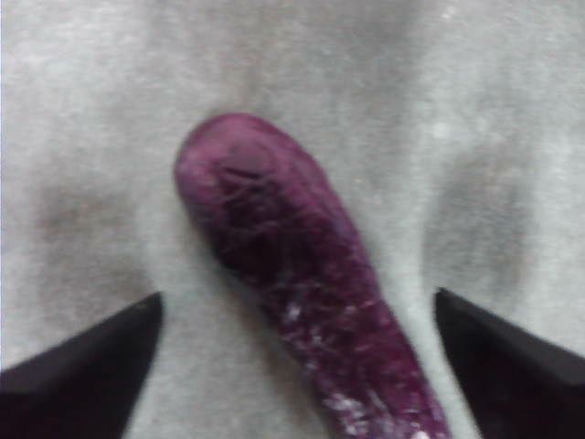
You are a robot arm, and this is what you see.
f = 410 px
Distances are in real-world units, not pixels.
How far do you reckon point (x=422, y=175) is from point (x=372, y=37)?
approximately 5.6 cm
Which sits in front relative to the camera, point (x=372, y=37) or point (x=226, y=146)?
point (x=226, y=146)
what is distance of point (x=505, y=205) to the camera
approximately 16.2 cm
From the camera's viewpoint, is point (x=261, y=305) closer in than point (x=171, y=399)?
yes
